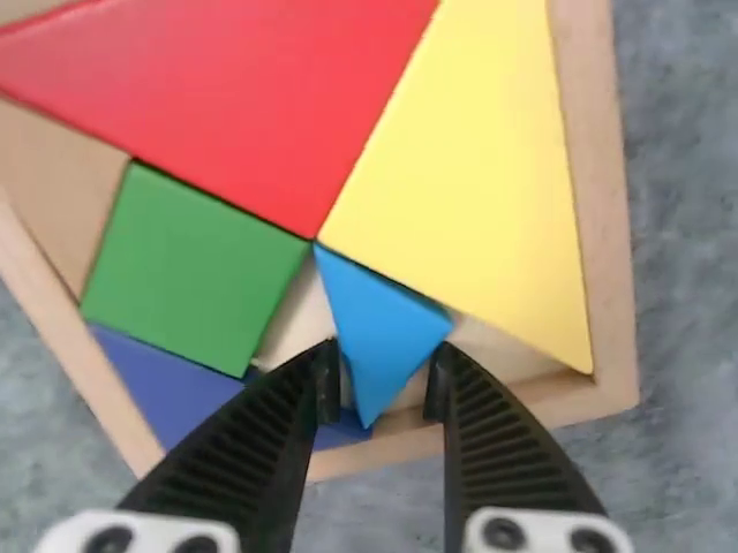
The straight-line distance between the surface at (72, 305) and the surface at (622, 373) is 0.13 m.
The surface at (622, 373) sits 0.13 m from the camera.
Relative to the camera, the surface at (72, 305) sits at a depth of 0.11 m.
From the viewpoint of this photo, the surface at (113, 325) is 0.12 m away.
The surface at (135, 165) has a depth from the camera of 0.10 m.
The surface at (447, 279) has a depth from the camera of 0.12 m.
